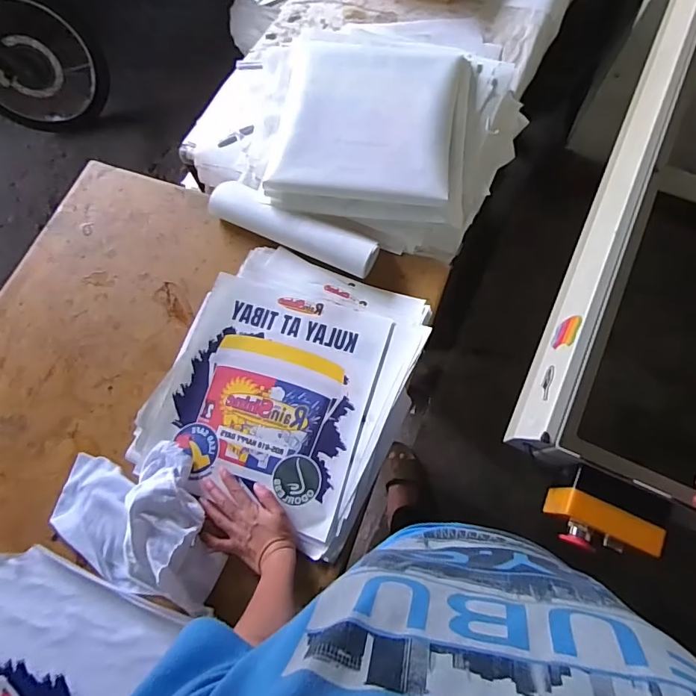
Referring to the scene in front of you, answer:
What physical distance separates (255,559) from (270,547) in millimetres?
31

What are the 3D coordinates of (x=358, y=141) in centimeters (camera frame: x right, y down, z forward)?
(1.9, -35.8, 78.9)

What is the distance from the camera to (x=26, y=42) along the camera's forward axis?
1.690 meters

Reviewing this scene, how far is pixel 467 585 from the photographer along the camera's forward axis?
315 mm

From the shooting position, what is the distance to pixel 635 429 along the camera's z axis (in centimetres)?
128.5

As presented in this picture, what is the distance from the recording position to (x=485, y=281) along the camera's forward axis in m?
1.419

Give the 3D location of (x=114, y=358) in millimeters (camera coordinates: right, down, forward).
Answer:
(-400, 17, 780)

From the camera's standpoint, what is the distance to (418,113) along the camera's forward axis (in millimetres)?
805

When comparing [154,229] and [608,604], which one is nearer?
[608,604]

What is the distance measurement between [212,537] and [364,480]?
23.3 cm

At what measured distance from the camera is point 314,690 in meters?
0.224

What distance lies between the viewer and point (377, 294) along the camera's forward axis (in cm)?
76.7

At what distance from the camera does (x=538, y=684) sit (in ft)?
0.760

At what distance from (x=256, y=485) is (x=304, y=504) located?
0.077 metres

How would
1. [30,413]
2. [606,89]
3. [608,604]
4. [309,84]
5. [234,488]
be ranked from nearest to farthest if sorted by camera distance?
[608,604] < [234,488] < [30,413] < [309,84] < [606,89]

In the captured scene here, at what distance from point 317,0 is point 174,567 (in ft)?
4.128

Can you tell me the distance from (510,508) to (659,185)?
88.9cm

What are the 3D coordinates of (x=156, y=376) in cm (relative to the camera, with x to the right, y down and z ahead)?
(-32.4, 4.7, 76.9)

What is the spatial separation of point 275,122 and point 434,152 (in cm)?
31.8

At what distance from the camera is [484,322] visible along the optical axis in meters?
1.400

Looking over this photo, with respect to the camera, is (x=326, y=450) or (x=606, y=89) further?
(x=606, y=89)

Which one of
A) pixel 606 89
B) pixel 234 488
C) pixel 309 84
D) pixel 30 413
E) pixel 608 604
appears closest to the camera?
pixel 608 604

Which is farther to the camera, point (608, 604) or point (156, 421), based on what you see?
point (156, 421)
